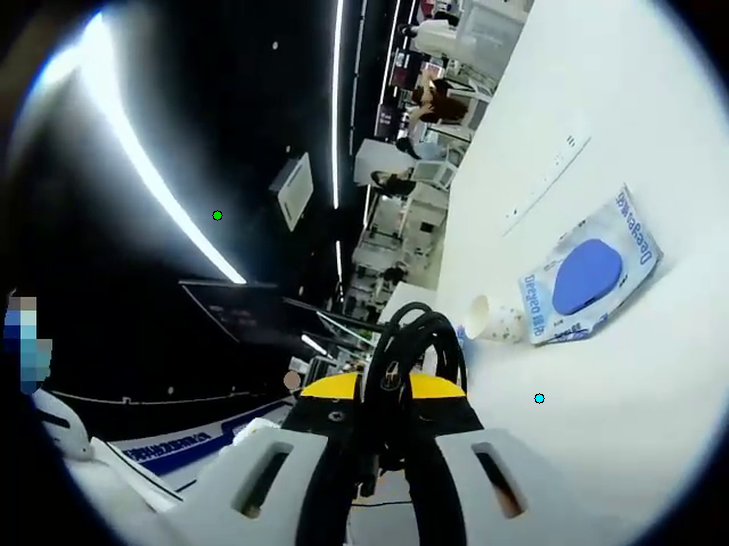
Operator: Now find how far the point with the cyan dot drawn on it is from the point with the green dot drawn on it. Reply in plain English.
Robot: Looks like 2.83 m.
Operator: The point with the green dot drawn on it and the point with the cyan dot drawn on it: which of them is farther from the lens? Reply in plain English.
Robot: Looks like the point with the green dot drawn on it.
